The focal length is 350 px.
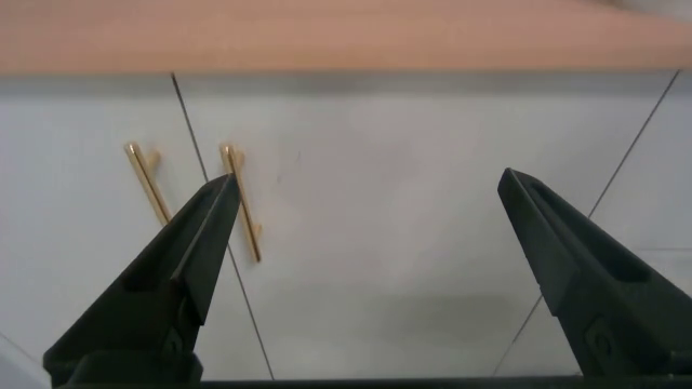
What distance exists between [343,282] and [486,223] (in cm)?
17.8

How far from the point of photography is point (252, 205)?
340 millimetres

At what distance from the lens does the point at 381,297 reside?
446 mm

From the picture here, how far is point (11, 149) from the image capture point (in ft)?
0.978

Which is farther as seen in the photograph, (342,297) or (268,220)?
(342,297)

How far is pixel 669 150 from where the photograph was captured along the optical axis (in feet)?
0.974

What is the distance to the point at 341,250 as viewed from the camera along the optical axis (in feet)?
1.256

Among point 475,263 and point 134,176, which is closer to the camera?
point 134,176

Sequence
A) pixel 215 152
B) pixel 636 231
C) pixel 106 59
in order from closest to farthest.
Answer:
pixel 106 59, pixel 215 152, pixel 636 231

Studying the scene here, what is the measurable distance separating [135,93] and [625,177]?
42.0 centimetres

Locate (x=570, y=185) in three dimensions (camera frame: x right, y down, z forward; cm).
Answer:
(20.7, -1.3, 31.8)

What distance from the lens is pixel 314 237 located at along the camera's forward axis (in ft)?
1.213

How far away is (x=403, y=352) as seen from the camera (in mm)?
554

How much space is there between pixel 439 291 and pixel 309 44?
1.076ft

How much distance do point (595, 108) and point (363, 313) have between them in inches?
13.72

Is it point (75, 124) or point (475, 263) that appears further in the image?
point (475, 263)

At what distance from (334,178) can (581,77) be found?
20.4 centimetres

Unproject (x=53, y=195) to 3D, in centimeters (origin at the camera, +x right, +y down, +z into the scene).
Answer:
(-27.9, -0.4, 33.4)

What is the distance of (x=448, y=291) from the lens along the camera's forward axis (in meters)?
0.434

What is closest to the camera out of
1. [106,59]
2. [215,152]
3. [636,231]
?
[106,59]

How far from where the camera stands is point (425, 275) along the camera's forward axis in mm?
412

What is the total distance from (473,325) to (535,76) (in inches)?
14.24

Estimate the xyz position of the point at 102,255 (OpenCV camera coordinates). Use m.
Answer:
(-0.275, 0.064, 0.396)
